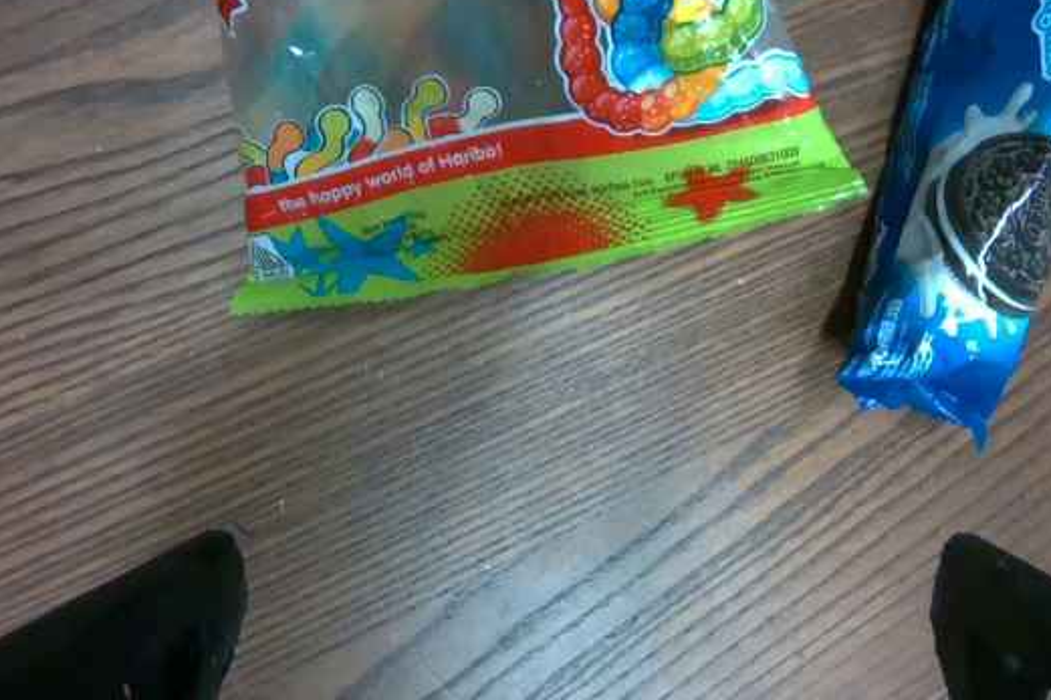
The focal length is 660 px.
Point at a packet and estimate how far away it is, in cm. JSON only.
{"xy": [507, 124], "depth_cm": 13.8}
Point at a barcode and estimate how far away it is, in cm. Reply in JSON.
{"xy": [275, 269], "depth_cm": 15.9}
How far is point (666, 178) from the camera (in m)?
0.14
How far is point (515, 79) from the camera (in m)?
0.13
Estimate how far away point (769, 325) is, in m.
0.20
